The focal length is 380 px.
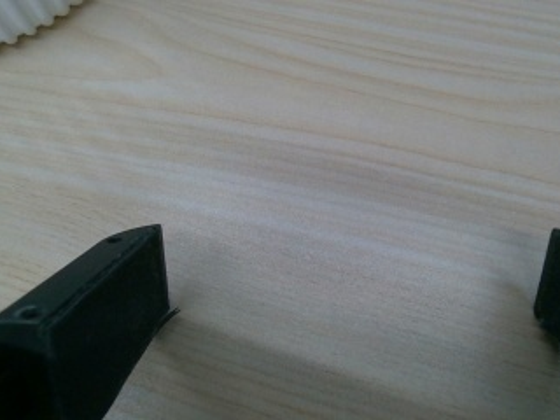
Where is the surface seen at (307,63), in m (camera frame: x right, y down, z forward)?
(0.013, -0.067, 0.174)

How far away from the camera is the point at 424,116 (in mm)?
155

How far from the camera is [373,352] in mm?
119

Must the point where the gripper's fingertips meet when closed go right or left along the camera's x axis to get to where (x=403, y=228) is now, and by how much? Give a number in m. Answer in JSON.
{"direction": "right", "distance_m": 0.026}

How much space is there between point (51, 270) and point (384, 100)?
14.6cm

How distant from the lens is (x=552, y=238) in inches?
3.35

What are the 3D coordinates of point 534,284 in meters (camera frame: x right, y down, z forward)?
(0.086, 0.025, 0.121)

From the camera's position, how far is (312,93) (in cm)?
16.6

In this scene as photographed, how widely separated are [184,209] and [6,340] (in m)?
0.092

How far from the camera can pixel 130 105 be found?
175mm

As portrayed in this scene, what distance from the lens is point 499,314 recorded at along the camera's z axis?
11.9 cm

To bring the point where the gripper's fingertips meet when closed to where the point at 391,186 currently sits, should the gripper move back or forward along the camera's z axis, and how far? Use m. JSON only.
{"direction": "forward", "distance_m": 0.032}

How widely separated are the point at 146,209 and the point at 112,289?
0.081 metres

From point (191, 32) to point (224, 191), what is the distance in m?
0.093

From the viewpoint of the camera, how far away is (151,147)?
0.163 m

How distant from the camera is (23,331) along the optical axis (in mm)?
58

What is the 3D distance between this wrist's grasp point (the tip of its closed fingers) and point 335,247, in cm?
2.5

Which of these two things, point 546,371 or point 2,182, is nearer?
point 546,371

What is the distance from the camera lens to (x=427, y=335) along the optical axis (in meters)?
0.119

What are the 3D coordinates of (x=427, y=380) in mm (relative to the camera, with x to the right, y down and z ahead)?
(46, 53, 113)

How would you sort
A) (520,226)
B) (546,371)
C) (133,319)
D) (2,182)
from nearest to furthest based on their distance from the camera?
(133,319) → (546,371) → (520,226) → (2,182)

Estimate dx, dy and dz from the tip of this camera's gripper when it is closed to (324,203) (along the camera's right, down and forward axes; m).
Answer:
(-0.002, -0.009, 0.032)

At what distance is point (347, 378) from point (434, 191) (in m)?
0.074

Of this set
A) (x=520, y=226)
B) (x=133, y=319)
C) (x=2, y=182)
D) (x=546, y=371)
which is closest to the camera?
(x=133, y=319)

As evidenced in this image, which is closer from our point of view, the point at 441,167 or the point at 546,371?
the point at 546,371

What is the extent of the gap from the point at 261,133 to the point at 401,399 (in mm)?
111

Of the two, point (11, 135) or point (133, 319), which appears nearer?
point (133, 319)
